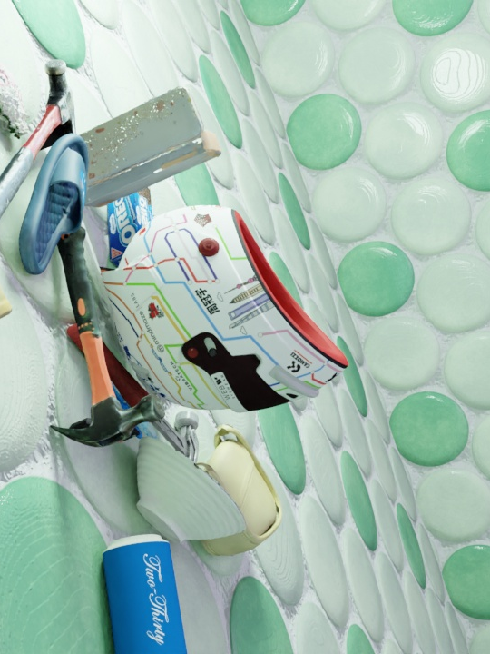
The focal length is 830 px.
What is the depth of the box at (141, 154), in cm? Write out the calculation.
Edge pixels: (85, 203), (218, 143)
Physical size: about 21.2 cm
Size in the image = sqrt((218 - 85)^2 + (203 - 143)^2) = 146 px
Distance = focal length * physical size / size in the image = 830 * 21.2 / 146 = 120.5 cm
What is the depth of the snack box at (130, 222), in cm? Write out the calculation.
Edge pixels: (146, 189), (112, 267)
Physical size: about 13.6 cm
Size in the image = sqrt((146 - 112)^2 + (267 - 189)^2) = 85 px
Distance = focal length * physical size / size in the image = 830 * 13.6 / 85 = 132.8 cm
